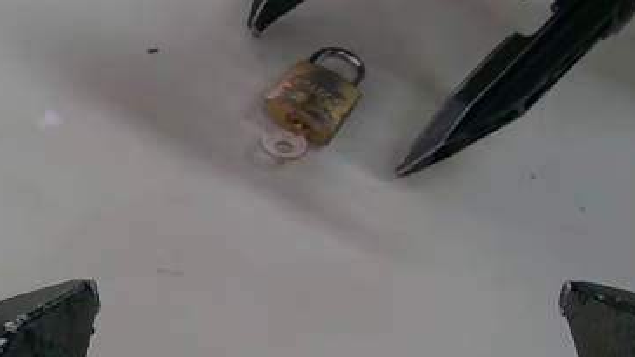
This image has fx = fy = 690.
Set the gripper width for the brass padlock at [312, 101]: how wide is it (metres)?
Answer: 0.024 m
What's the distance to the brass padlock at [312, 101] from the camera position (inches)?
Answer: 8.5 in
